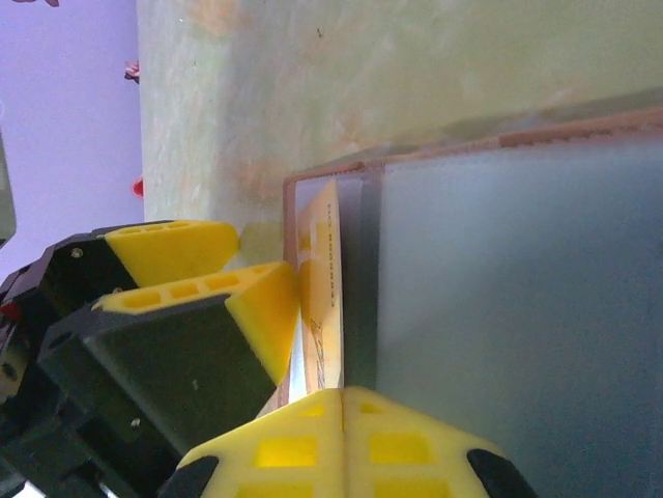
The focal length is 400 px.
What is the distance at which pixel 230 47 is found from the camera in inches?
8.57

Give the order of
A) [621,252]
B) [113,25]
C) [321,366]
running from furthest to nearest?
1. [113,25]
2. [321,366]
3. [621,252]

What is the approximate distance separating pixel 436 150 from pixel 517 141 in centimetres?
2.1

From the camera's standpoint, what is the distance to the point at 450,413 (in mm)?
94

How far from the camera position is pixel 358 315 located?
12.5 cm

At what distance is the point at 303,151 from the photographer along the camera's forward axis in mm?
152

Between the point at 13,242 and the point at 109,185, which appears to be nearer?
the point at 13,242

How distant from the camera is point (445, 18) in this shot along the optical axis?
0.091m

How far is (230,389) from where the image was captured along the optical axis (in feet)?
0.389

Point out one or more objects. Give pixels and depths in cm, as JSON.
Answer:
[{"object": "gold credit card", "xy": [323, 281], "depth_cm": 12.6}]

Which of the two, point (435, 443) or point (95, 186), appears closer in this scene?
point (435, 443)

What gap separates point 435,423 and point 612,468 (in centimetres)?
2.8

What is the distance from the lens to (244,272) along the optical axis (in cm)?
13.6

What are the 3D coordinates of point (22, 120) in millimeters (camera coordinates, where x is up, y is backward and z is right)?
(174, -540, -422)

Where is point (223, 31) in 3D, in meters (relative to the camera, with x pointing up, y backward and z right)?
(0.123, -0.227, -0.063)

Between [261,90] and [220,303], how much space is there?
113 millimetres

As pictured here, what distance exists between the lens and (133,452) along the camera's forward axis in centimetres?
11.8

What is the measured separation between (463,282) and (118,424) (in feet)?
0.322
